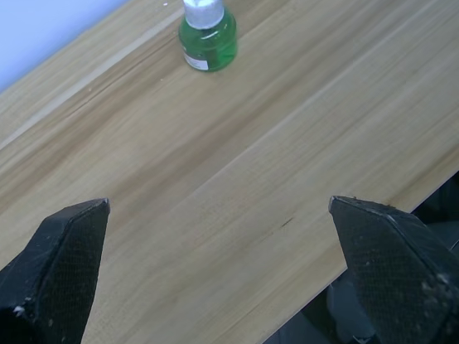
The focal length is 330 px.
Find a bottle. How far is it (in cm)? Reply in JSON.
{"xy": [207, 29], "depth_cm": 21.8}
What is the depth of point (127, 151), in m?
0.253
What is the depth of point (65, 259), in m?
0.068
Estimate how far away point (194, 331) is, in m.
0.210
